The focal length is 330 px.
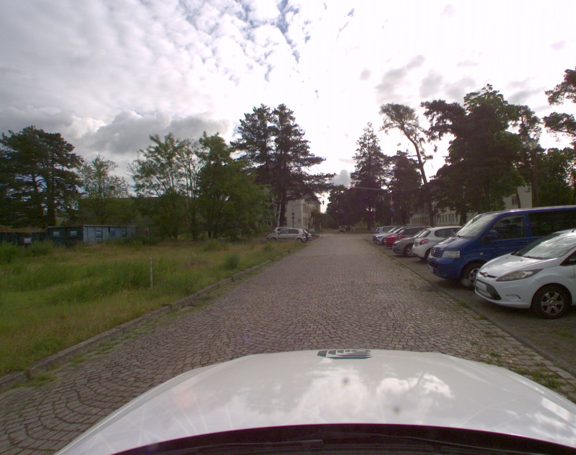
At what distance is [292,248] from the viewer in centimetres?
2341

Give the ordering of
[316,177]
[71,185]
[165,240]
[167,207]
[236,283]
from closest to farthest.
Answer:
[236,283], [167,207], [165,240], [316,177], [71,185]

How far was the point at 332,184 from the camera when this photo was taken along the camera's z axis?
4986 centimetres

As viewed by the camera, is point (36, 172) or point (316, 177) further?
point (36, 172)

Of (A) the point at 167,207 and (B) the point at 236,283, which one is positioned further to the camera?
(A) the point at 167,207

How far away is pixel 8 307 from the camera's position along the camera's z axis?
7.02 metres

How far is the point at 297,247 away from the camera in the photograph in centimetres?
2530

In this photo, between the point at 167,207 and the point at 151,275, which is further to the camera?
the point at 167,207

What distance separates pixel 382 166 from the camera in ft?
226

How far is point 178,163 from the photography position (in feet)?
113

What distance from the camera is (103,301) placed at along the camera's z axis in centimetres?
726

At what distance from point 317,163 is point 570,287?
4998cm

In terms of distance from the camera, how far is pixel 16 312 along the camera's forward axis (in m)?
6.70

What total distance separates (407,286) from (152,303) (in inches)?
233

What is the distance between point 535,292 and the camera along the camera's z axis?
4891mm

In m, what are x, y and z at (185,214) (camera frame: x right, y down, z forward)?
(-8.83, -1.14, 31.06)

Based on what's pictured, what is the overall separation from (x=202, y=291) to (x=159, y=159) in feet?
88.9

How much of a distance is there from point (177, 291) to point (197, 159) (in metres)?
23.3

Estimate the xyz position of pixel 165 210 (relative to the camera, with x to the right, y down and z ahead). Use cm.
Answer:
(-1098, -161, 3249)

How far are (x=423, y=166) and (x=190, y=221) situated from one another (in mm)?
32631

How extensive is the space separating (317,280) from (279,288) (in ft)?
4.04

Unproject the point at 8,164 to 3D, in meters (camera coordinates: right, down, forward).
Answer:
(-41.40, -9.50, 56.86)

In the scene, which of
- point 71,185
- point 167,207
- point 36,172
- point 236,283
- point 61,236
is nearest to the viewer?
point 236,283
